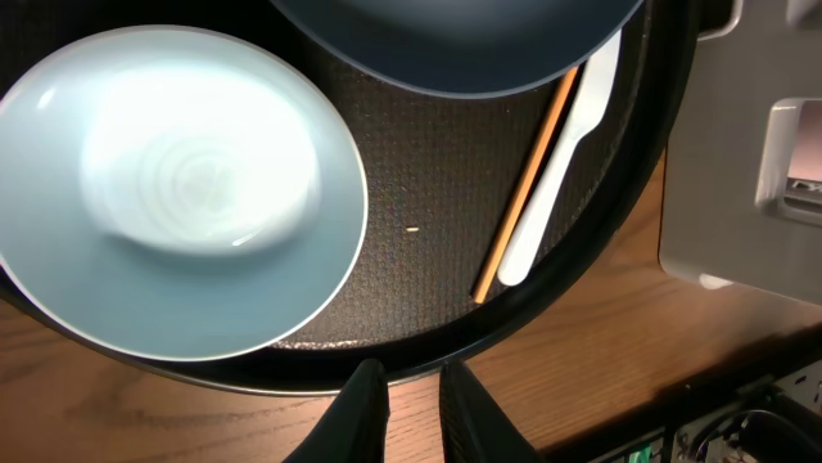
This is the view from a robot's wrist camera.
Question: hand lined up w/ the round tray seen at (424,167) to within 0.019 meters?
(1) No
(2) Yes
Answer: (2)

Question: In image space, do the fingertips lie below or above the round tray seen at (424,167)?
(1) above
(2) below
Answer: (2)

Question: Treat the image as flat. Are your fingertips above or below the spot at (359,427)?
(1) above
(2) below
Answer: (1)

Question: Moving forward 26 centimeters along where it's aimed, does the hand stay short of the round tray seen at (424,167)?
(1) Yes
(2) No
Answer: (2)

